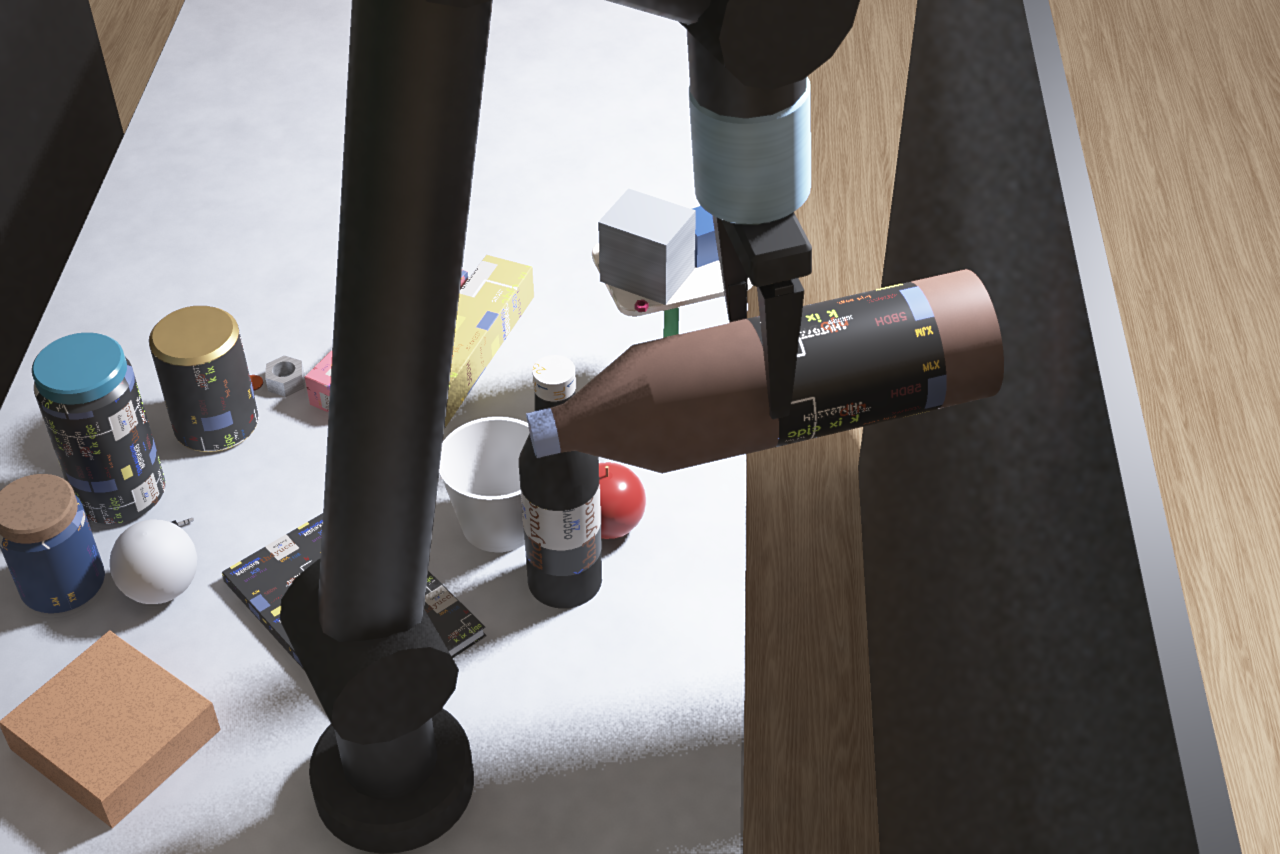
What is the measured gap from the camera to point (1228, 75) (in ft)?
11.09

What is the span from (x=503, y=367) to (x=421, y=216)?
2.239 feet

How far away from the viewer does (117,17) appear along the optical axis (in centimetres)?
354.8

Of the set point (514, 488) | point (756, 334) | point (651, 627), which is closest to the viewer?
point (756, 334)

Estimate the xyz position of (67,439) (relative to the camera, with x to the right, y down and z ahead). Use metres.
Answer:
(-0.449, 0.010, 1.330)

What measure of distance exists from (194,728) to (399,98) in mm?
599

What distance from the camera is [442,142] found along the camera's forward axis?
83.4 centimetres

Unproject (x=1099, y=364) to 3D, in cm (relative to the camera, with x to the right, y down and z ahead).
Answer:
(28.2, -3.8, 104.0)

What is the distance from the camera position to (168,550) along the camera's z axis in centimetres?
130.8

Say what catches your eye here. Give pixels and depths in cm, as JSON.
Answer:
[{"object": "cup", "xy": [486, 472], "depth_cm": 140.7}, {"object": "bottle", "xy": [833, 387], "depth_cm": 109.5}]

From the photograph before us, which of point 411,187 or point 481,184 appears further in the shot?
point 481,184

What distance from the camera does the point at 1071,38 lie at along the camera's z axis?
3479 mm

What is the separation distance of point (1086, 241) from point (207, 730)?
71.5 cm

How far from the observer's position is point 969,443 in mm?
1533

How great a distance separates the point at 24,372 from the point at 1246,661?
1.67m

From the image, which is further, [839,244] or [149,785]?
[839,244]

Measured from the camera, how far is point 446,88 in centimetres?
81.5

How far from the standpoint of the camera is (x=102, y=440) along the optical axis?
1333mm
